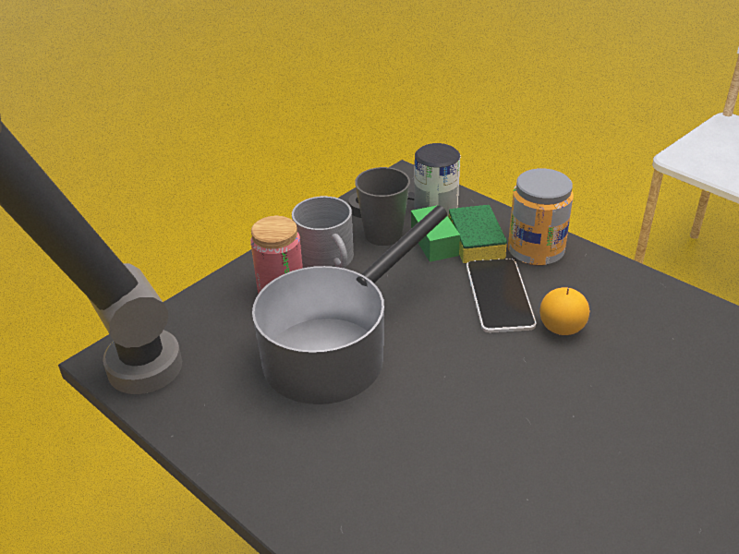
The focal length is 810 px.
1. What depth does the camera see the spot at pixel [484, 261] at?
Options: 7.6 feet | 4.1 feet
4.1 feet
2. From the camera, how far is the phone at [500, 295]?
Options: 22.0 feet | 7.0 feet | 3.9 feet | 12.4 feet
3.9 feet
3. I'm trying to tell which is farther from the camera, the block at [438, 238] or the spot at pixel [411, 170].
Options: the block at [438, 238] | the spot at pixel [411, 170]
the spot at pixel [411, 170]
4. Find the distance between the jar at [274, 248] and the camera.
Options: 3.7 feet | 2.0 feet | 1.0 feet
3.7 feet
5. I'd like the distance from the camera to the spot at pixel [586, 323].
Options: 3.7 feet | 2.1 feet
3.7 feet
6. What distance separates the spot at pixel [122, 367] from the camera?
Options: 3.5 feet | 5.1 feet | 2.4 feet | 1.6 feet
3.5 feet
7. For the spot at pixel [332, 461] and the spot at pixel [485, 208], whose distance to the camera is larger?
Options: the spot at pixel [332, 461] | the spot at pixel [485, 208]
the spot at pixel [485, 208]
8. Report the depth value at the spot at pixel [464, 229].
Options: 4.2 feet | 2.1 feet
4.2 feet
